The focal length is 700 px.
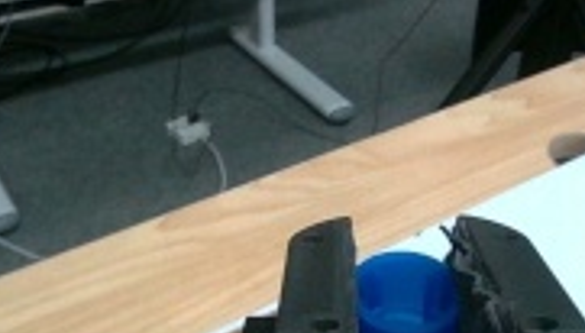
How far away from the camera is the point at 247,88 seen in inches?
67.78

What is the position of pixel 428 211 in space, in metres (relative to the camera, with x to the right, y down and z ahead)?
(0.070, 0.023, 0.355)

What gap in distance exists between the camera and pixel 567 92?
461mm

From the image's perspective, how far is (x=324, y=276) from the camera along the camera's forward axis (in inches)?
3.30

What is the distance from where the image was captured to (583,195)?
0.334 m

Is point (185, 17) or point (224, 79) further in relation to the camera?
point (185, 17)

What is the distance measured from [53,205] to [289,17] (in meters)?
0.985

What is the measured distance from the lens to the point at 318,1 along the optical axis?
2.168 meters

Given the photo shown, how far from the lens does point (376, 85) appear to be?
1746mm

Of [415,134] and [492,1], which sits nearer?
[415,134]

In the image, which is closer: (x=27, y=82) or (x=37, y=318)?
(x=37, y=318)

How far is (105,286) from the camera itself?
0.308 m

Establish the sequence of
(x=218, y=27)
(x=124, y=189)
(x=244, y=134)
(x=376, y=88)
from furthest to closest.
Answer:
(x=218, y=27), (x=376, y=88), (x=244, y=134), (x=124, y=189)

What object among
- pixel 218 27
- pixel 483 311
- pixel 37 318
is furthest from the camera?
pixel 218 27

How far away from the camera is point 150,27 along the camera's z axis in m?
1.995

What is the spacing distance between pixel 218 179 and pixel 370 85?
520 millimetres

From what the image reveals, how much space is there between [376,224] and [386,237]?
0.010 m

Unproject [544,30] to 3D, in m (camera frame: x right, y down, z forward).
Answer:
(0.528, -0.281, 1.480)

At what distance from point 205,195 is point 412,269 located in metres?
1.290

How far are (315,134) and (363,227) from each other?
1.213 meters

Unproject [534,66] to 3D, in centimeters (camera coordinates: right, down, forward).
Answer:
(53.0, -21.7, 153.8)

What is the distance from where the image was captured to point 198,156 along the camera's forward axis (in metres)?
1.481

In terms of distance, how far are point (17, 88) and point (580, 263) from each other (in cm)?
162.2
